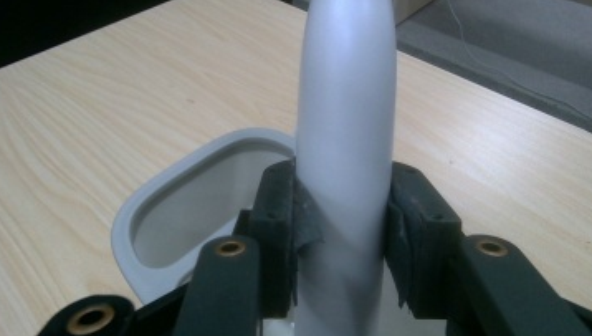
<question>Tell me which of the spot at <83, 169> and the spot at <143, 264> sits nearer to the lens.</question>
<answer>the spot at <143, 264></answer>
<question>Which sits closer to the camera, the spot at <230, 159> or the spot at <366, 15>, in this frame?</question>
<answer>the spot at <366, 15></answer>
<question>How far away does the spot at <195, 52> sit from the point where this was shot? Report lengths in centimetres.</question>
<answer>38.1 centimeters</answer>
